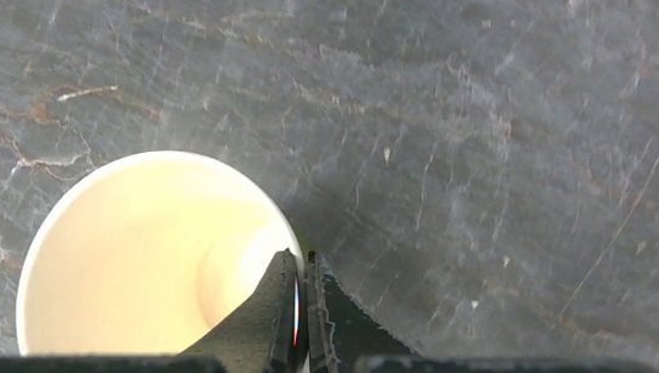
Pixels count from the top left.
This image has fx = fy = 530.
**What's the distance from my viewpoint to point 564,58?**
around 24.5 cm

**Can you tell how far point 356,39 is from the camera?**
around 25.5 cm

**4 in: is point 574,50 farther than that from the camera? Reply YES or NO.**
YES

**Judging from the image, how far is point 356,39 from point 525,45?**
around 7.7 cm

